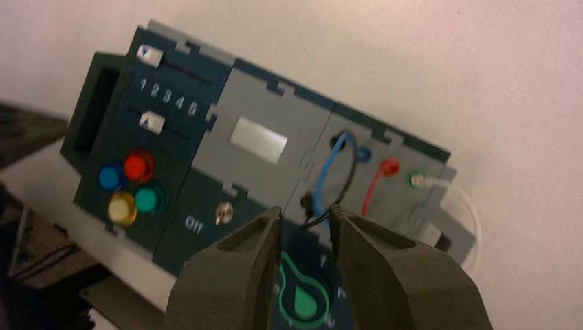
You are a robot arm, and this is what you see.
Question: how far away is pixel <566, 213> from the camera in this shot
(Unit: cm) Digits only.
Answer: 28.7

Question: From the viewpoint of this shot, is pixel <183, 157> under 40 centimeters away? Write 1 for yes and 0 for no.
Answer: 1

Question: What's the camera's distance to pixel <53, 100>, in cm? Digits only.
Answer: 42.9

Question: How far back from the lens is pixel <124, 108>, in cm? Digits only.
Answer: 29.5

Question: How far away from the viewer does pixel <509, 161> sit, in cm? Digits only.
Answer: 29.7

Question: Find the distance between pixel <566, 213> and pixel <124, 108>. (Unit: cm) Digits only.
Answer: 45.4

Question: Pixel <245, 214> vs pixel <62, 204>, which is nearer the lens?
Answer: pixel <245, 214>

